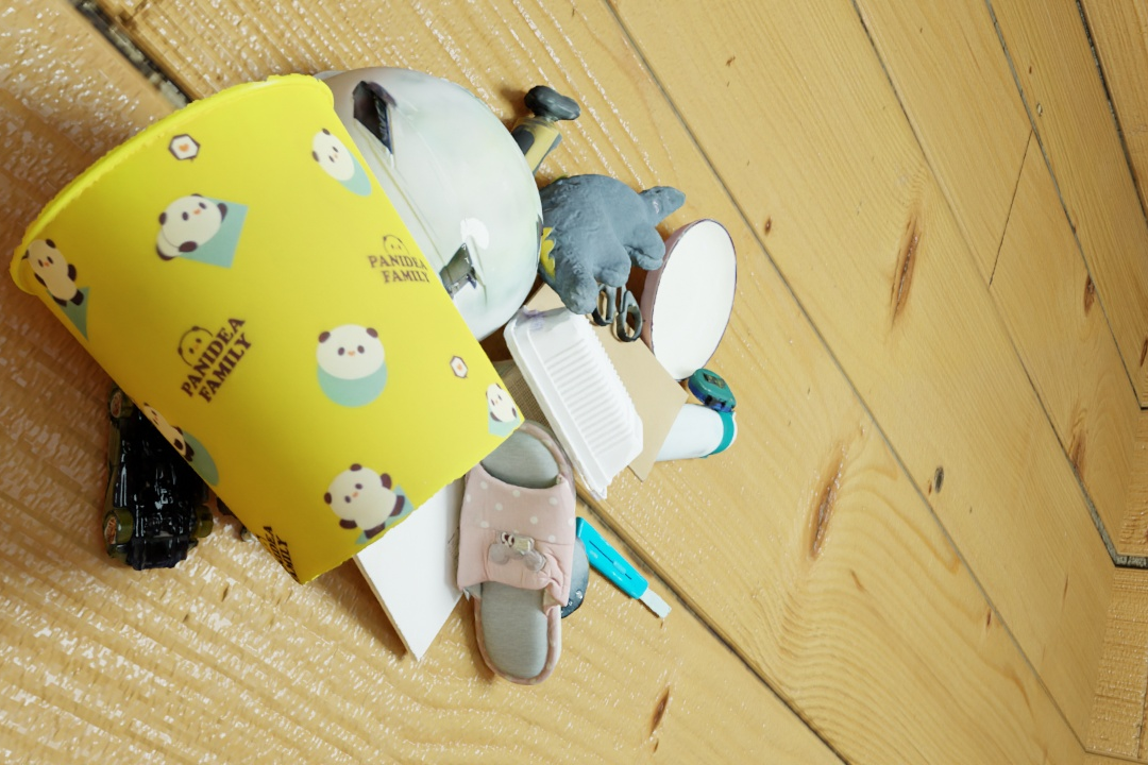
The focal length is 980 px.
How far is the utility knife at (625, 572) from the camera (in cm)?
108.8
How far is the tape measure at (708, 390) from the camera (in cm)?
114.7
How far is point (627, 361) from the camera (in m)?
1.007
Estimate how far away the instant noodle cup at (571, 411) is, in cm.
88.1
